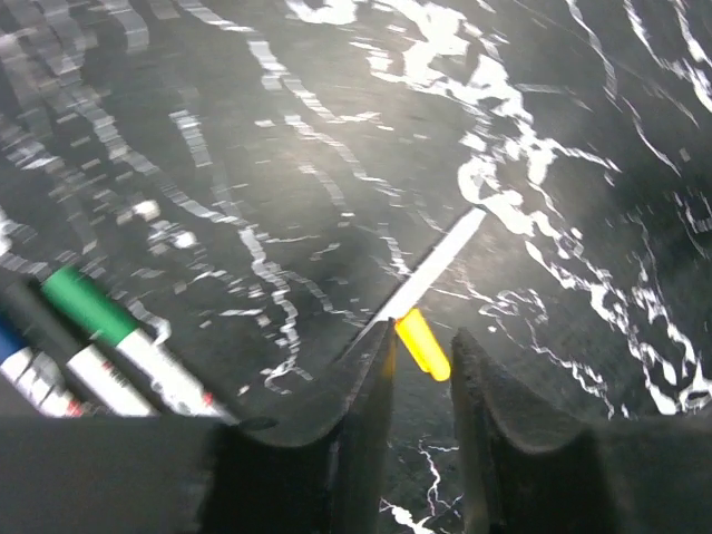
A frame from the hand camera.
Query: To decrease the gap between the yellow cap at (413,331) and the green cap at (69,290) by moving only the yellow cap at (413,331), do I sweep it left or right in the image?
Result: Left.
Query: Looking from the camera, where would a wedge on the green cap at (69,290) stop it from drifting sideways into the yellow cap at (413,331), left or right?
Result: Right.
